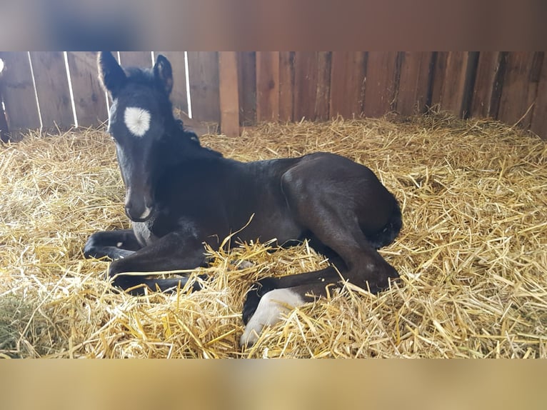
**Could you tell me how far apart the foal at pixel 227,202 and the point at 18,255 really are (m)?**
0.689

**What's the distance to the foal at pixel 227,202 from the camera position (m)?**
1.878

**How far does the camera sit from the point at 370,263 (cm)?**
163.1

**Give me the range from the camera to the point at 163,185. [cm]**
172.4

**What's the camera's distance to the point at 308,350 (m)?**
1.435

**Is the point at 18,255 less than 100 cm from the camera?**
No

